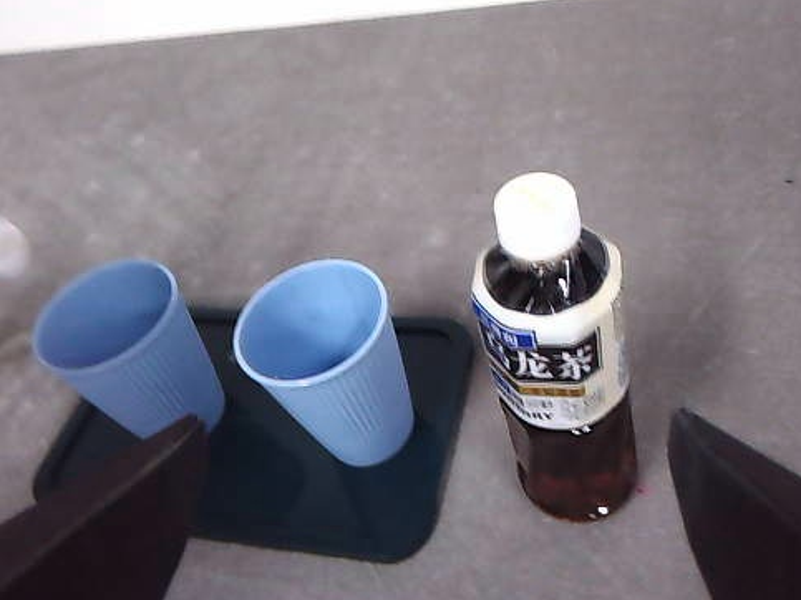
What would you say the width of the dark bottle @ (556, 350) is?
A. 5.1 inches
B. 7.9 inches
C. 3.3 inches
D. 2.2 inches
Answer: D
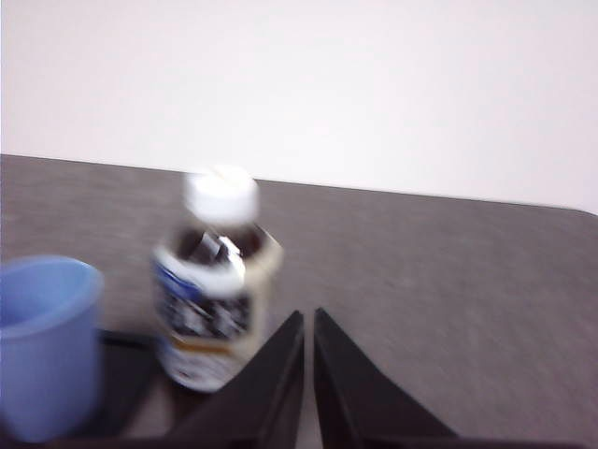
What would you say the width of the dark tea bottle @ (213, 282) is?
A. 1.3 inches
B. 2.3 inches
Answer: B
